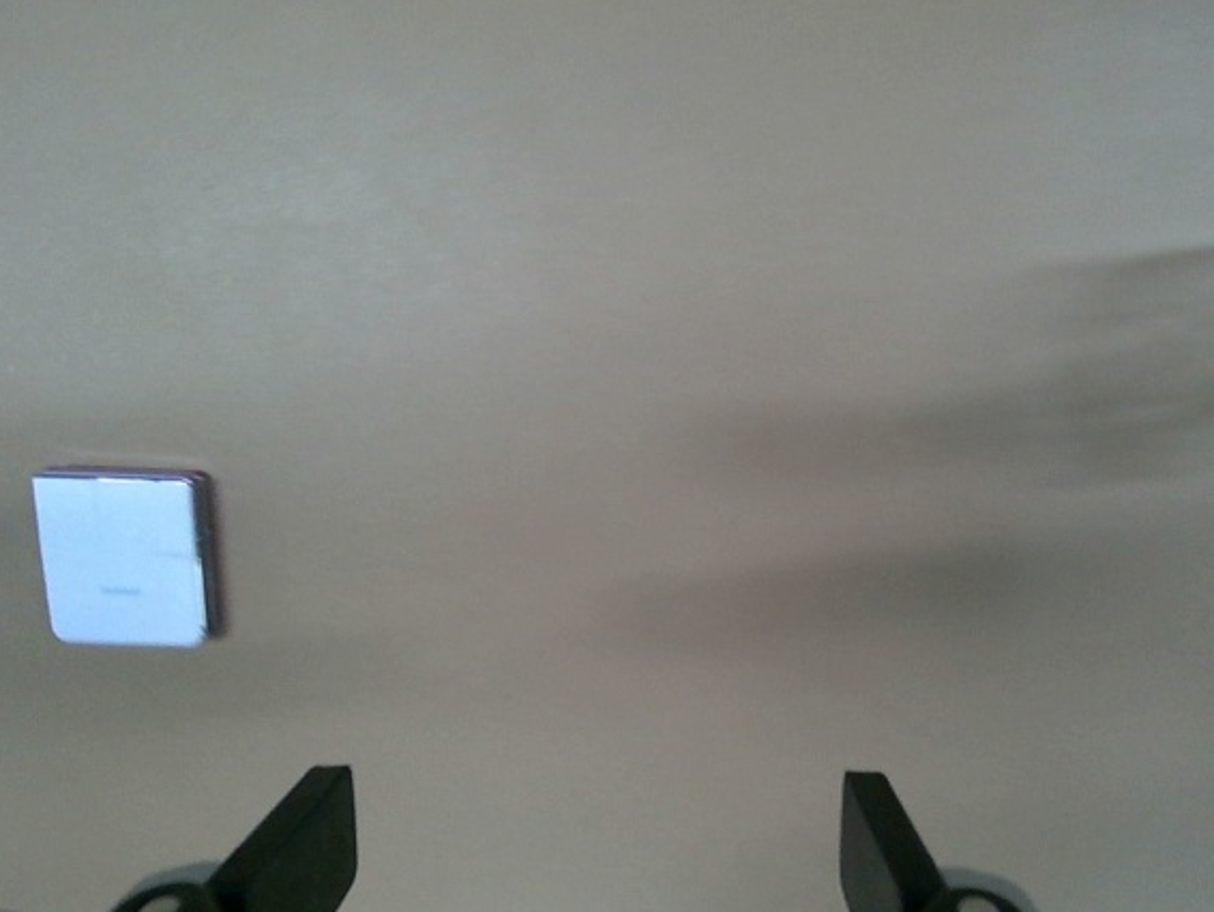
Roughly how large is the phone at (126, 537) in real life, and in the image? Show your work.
Physical span ≈ 8.9 cm
Edges: (121, 469), (136, 646)
Span in the image = √((136 − 121)² + (646 − 469)²) = 178 px
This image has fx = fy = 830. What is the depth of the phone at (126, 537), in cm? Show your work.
Distance from the camera = focal length × physical span ÷ span in the image = 830 × 8.9 ÷ 178 = 41.5 cm
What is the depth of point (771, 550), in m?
0.406
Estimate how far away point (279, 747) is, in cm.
43.5
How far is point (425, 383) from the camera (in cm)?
39.1
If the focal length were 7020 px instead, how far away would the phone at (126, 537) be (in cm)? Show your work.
Distance from the camera = focal length × physical span ÷ span in the image = 7020 × 8.9 ÷ 178 = 351.0 cm
